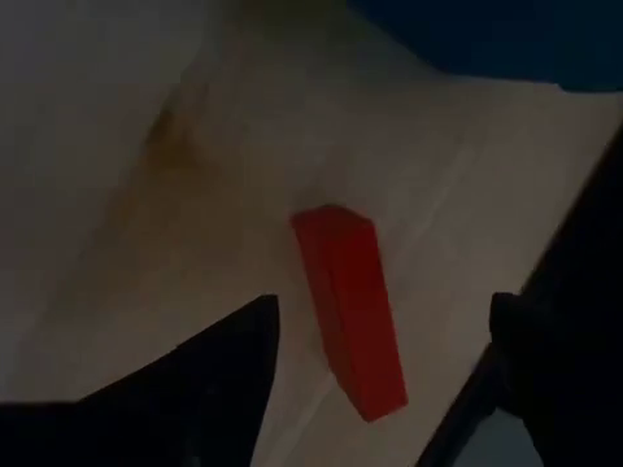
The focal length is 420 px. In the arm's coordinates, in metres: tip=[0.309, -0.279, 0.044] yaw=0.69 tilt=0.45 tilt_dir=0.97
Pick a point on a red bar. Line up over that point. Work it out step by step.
Red bar: pixel (349, 309)
Spot straight below the gripper: (369, 297)
Offset right in the image ~ -0.005 m
Offset up in the image ~ -0.003 m
Image right, in the arm's axes = (cos(yaw), sin(yaw)) = (cos(0.69), sin(0.69)) = (0.771, 0.637)
Image up, in the arm's axes = (-sin(yaw), cos(yaw)) = (-0.637, 0.771)
Move = offset right * image right + offset up * image up = -0.005 * (0.771, 0.637) + (-0.003) * (-0.637, 0.771) = (-0.002, -0.005) m
Target = tip + move = (0.309, -0.279) + (-0.002, -0.005) = (0.307, -0.284) m
Length of the move = sqrt((-0.002)**2 + (-0.005)**2) = 0.005 m
Lined up to begin with (within 0.02 m)? 0.005 < 0.02, so yes
